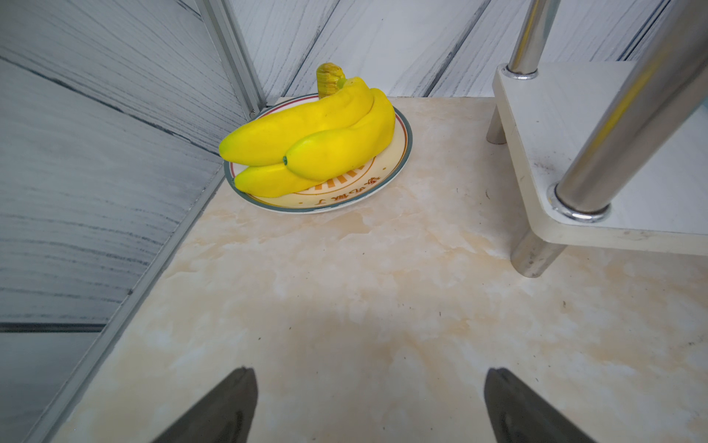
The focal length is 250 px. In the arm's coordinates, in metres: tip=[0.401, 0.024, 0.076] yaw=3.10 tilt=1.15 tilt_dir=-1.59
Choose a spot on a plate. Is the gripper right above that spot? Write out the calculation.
Plate: at (357, 183)
Where the gripper would land: (369, 402)
Error right in the picture ≈ -0.006 m
Error up in the picture ≈ 0.168 m
Picture right, in the arm's axes = (cos(yaw), sin(yaw)) = (cos(3.10), sin(3.10)) = (-0.999, 0.042)
Picture up, in the arm's axes = (-sin(yaw), cos(yaw)) = (-0.042, -0.999)
Move = error right × picture right + error up × picture up = -0.006 × (-0.999, 0.042) + 0.168 × (-0.042, -0.999) = (-0.001, -0.168) m
Goal = tip + move = (0.401, 0.024) + (-0.001, -0.168) = (0.400, -0.144) m
Length of the move = √((-0.001)² + (-0.168)²) = 0.168 m
Lined up (within 0.02 m)? 0.168 ≥ 0.02, so no
